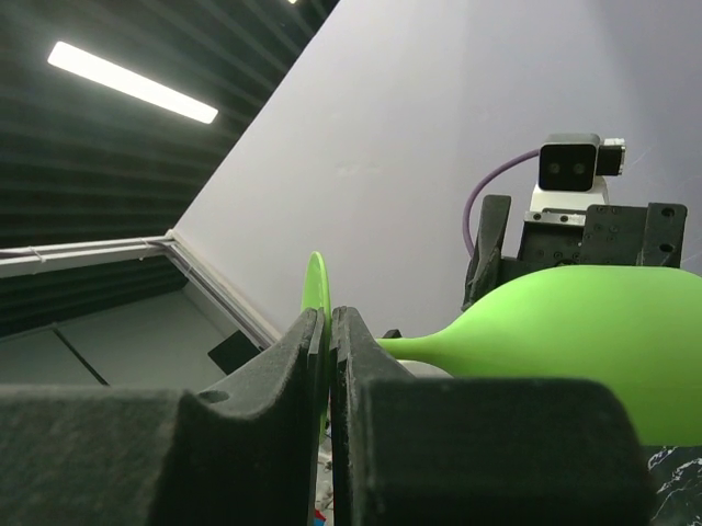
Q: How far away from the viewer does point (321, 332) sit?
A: About 12.4 cm.
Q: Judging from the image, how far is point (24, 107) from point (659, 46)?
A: About 251.7 cm.
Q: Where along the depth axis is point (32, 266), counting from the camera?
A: About 64.7 cm.
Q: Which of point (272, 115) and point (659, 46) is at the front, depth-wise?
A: Point (659, 46).
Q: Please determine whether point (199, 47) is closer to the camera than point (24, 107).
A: No.
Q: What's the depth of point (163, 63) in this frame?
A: About 240.9 cm.
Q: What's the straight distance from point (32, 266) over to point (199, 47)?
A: About 230.0 cm.
